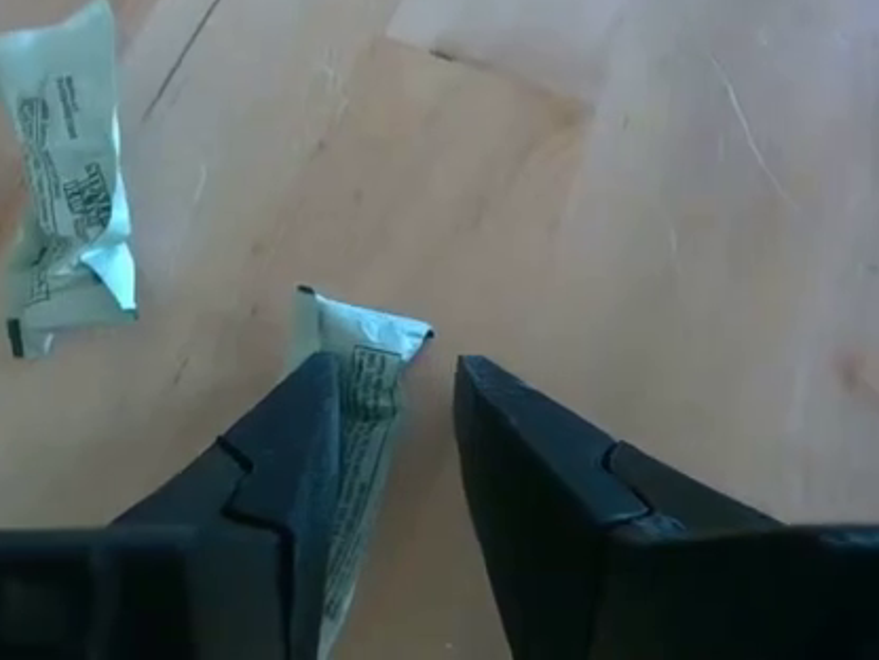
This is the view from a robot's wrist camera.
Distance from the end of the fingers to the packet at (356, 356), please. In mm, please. 13 mm
